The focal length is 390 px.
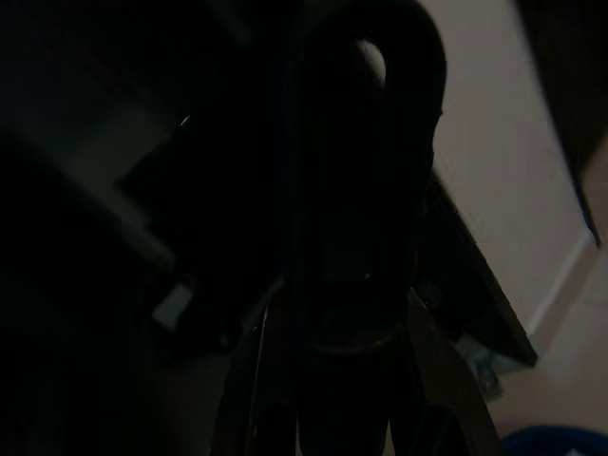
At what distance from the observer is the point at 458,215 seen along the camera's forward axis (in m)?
0.690

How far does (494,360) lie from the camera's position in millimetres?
926

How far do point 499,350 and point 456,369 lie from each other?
0.947m

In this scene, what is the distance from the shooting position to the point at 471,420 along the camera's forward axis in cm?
6.1

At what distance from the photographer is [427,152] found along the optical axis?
61mm

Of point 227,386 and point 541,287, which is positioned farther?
point 541,287

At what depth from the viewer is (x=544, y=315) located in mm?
893

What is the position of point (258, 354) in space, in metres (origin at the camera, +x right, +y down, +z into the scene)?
(-0.008, 0.024, 0.070)

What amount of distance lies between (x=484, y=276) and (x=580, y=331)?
361 mm

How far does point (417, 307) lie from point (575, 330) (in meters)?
1.065

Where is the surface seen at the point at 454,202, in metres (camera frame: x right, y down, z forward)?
(0.270, -0.039, 0.682)

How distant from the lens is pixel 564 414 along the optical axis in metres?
0.808

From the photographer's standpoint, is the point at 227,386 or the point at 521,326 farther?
the point at 521,326

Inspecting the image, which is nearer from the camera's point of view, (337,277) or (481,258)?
(337,277)

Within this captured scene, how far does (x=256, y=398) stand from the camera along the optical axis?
6.4cm

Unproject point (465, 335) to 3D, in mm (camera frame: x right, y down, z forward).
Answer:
(377, 256, 885)

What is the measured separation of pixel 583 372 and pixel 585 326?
11.6 centimetres

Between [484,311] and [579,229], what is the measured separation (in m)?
0.360

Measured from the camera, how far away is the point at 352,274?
0.070 metres

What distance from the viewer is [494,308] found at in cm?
78.4
